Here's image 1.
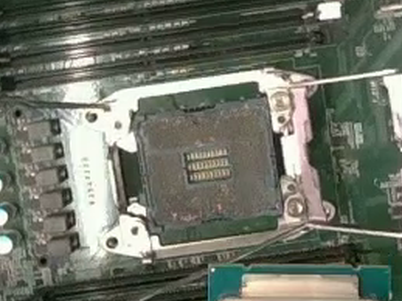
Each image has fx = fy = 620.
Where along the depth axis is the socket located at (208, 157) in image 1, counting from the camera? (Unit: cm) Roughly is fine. 27 centimeters
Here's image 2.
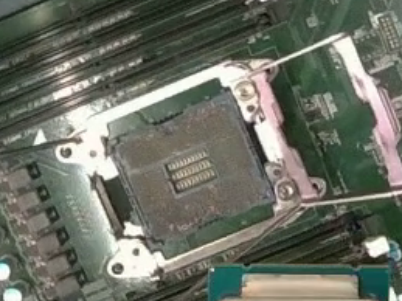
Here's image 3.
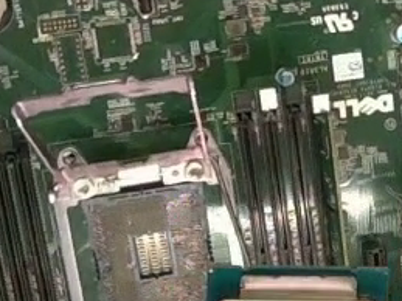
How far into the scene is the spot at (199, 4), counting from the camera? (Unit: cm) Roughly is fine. 26 centimeters
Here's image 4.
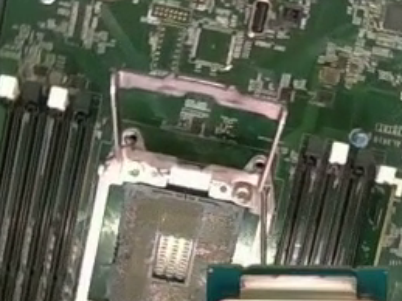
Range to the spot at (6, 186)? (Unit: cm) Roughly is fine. 27 centimeters
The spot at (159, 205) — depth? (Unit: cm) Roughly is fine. 27 centimeters
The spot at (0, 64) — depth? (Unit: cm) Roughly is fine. 27 centimeters
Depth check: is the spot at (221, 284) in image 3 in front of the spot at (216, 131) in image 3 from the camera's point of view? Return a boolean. true
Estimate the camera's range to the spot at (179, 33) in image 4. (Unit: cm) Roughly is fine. 26 centimeters
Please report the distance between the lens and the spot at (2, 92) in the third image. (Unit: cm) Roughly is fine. 26 centimeters
